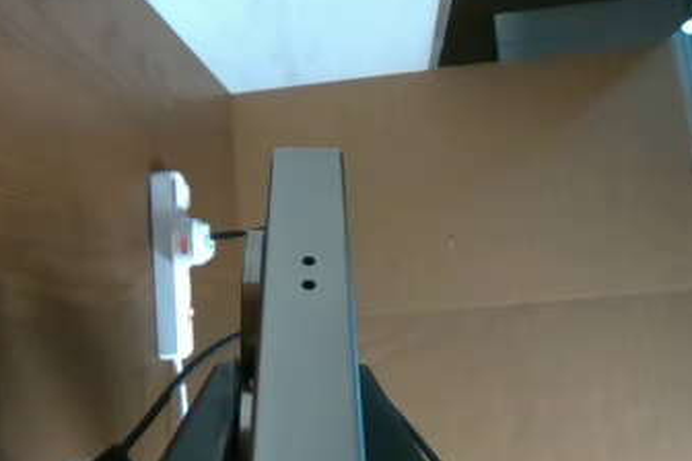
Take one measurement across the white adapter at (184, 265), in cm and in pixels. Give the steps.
Actual size ≈ 20.6 cm
Edge pixels: (179, 174), (190, 353)
Size in the image = √((190 - 179)² + (353 - 174)²) = 179 px
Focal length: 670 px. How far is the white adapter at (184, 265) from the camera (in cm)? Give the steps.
Depth = focal length · actual size / size in the image = 670 · 20.6 / 179 = 77.1 cm
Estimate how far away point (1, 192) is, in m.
0.460
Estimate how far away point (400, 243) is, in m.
1.131
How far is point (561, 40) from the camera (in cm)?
115.9
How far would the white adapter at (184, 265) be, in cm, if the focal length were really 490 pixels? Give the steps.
Depth = focal length · actual size / size in the image = 490 · 20.6 / 179 = 56.4 cm
